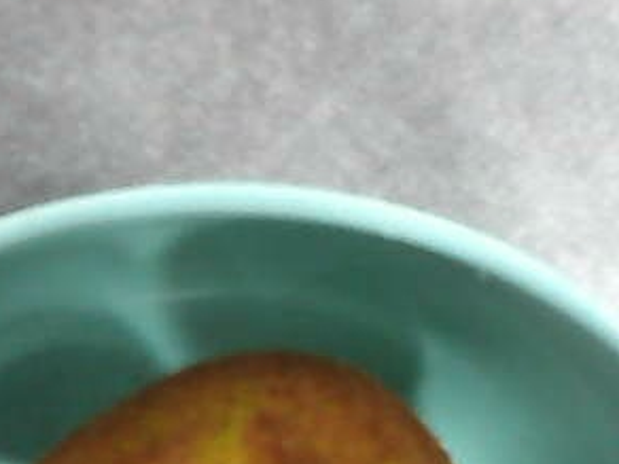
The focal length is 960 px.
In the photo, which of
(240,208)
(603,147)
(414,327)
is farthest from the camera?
(603,147)

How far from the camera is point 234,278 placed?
0.384 feet

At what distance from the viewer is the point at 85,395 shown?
0.434ft

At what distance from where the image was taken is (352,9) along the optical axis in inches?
5.51

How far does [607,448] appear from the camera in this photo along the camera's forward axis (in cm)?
11.7

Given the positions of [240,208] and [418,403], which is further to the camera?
[418,403]

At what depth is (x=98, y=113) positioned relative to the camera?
13.8 centimetres

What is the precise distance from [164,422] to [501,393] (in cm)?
5.4

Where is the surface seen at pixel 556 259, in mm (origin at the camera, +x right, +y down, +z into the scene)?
(38, 4, 150)

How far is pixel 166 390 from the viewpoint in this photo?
0.10 m

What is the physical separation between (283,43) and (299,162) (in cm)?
1.7

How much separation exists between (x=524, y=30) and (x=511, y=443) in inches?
2.33

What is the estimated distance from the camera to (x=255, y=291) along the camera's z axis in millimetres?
124

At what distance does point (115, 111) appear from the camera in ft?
0.45

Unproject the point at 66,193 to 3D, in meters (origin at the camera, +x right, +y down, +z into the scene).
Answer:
(-0.035, -0.006, 0.139)

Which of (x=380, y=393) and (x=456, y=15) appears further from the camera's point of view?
(x=456, y=15)

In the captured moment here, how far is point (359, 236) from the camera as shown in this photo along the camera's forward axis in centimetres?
10.2

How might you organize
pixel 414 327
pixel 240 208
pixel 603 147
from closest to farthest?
pixel 240 208 < pixel 414 327 < pixel 603 147

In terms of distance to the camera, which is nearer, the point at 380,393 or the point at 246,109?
the point at 380,393

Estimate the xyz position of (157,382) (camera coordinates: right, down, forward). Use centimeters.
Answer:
(-1.5, 1.5, 9.6)

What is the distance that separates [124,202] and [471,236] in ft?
0.12
